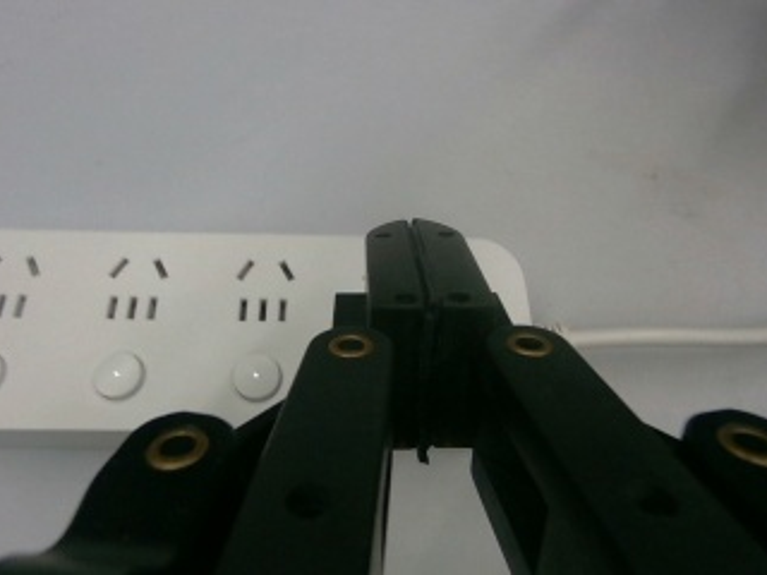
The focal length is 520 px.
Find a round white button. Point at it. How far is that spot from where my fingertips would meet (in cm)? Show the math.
Where the fingertips would meet: pixel (394, 265), depth ~ 10.8 cm
Round white button: pixel (257, 370), depth ~ 16.1 cm
Forward = object depth - fingertip depth = 16.1 - 10.8 = 5.3 cm
Right of the fingertips ~ -4.0 cm
Down from the fingertips ~ 3.0 cm
Distance = sqrt(forward**2 + right**2 + down**2) = sqrt(5.3**2 + (-4.0)**2 + 3.0**2) = 7.3 cm
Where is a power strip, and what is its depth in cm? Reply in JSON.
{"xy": [70, 334], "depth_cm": 16.4}
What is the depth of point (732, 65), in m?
0.267
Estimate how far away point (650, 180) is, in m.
0.235
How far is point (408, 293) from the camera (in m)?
0.087
